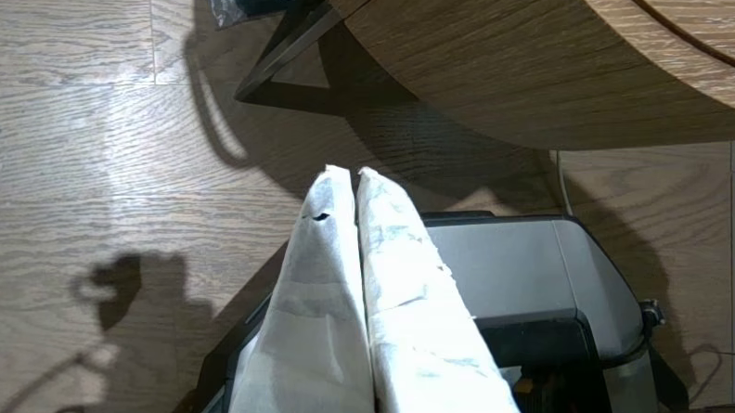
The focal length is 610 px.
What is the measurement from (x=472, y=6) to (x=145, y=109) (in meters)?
0.558

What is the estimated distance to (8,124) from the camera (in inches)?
25.73

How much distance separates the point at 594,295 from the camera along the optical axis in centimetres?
63.8

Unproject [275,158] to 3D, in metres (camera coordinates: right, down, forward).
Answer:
(-0.122, -0.062, 0.777)

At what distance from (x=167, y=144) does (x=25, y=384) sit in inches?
13.03

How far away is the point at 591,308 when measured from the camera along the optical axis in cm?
63.6

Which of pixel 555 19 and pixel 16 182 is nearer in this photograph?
pixel 555 19

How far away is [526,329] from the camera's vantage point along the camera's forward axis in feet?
1.976

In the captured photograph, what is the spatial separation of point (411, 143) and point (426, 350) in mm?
776

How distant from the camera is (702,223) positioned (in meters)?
1.042

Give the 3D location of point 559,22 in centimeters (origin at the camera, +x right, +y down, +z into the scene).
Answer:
(6.8, -6.6, 22.9)

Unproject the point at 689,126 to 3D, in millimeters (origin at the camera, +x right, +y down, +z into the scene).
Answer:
(134, -33, 271)

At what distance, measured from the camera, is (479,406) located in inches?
3.07

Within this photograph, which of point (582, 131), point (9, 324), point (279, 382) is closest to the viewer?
point (279, 382)

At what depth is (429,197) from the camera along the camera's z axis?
0.862 metres

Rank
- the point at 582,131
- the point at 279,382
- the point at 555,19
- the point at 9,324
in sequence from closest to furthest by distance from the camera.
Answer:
the point at 279,382, the point at 555,19, the point at 582,131, the point at 9,324

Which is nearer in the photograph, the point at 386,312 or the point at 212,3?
the point at 386,312

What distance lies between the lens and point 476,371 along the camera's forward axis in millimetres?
82

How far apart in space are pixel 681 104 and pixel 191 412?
0.664 meters

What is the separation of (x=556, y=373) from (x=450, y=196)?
1.033 ft

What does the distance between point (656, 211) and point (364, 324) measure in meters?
1.024

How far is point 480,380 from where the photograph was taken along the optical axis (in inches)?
3.20
